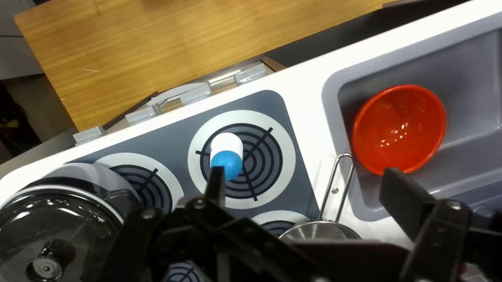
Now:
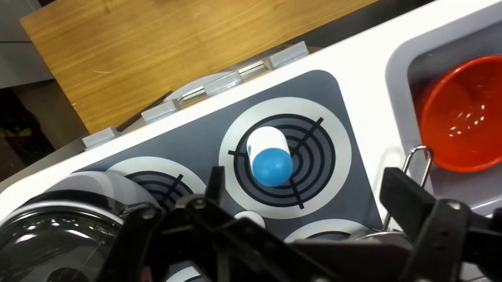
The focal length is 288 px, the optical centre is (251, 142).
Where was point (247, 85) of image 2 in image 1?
[214, 98]
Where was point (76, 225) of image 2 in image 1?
[67, 204]
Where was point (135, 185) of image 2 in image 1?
[117, 175]
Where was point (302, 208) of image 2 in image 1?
[255, 200]
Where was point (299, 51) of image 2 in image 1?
[258, 71]
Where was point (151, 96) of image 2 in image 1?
[138, 95]
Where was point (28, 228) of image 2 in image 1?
[27, 206]
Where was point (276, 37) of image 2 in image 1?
[256, 47]
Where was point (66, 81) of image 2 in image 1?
[56, 77]
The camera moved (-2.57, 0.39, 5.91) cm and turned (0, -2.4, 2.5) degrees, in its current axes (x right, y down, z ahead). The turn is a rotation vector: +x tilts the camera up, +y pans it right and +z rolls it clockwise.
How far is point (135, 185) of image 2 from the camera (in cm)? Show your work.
Match in image 1: (117, 175)
Lens distortion: small
Without the rotation = (117, 175) rotated by (0, 2.4, -2.5) degrees = (133, 180)
Parallax in y = 180 - 185 = -5 px, too small to triangulate
Depth ≈ 25.1 cm
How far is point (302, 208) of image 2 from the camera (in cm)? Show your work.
Match in image 1: (255, 200)
Lens distortion: small
Without the rotation = (255, 200) rotated by (0, 2.4, -2.5) degrees = (270, 200)
Parallax in x = 270 - 302 = -32 px
Pixels from centre = 270 - 251 = 19 px
Depth = (focal length * move right - pixels from centre * move ahead) / parallax = (288 * (-2.57) - 19 * 5.91) / (-32) = (-740.16 - 112.29) / (-32) = -852.45 / (-32) = 26.6 cm
